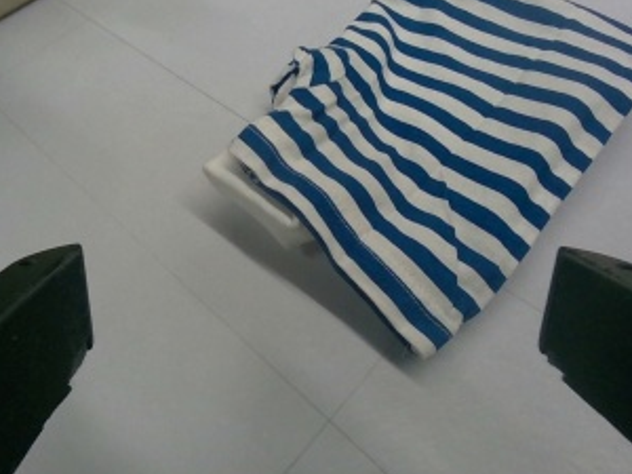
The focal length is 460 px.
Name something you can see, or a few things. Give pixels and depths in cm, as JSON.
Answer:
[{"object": "cloth", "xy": [458, 137], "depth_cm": 22.6}]

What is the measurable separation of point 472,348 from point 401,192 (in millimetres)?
72

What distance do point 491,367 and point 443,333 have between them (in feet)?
0.09

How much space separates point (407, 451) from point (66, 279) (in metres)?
0.14

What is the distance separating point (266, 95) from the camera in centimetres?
27.0

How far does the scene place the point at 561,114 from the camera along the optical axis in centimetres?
21.9

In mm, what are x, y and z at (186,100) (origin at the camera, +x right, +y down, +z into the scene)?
(-79, -83, 269)

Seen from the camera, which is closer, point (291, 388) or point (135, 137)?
point (291, 388)

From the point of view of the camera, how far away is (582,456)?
17.4cm

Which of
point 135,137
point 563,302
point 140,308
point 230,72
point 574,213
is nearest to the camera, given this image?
point 563,302

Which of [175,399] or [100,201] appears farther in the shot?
[100,201]

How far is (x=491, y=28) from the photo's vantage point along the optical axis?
264mm

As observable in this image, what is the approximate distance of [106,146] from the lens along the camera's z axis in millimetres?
253

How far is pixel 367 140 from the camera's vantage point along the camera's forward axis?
0.723 feet

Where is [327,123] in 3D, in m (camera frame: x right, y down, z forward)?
(0.005, -0.052, 0.211)

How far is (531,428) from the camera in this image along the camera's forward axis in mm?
178

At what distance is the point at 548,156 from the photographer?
0.691ft

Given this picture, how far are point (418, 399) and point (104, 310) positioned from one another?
142 millimetres
